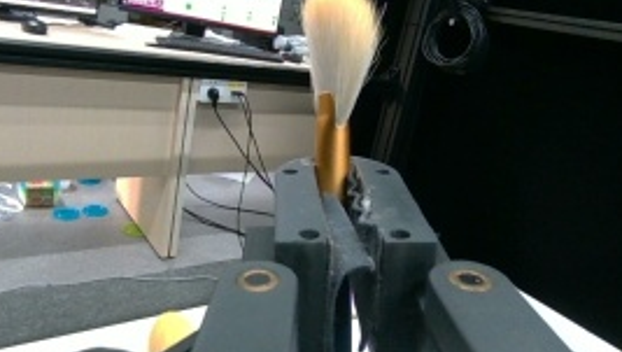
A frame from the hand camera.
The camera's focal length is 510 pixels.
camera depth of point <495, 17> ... 128.3 centimetres
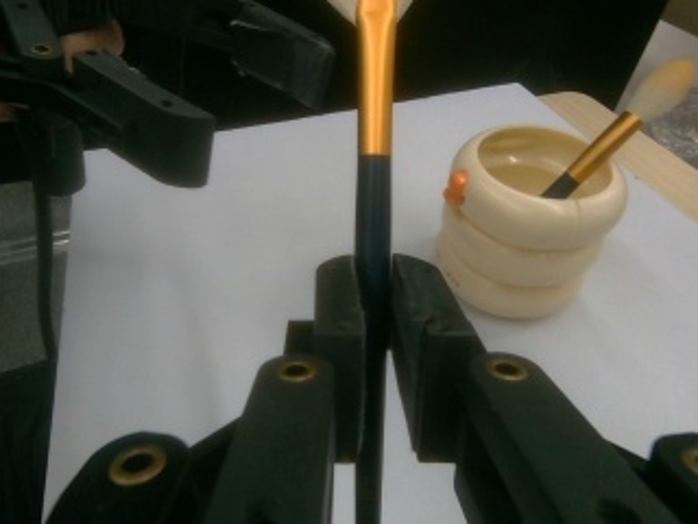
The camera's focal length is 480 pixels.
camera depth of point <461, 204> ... 28.9 centimetres
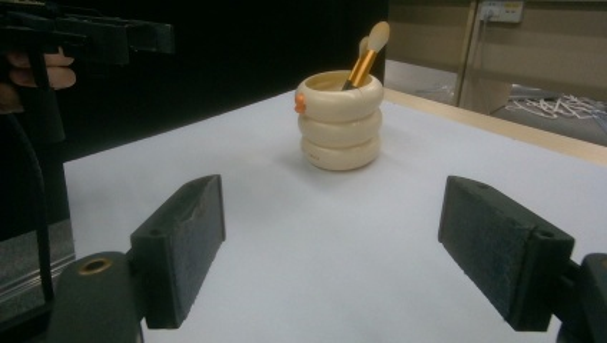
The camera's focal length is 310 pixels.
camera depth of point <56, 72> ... 25.4 centimetres
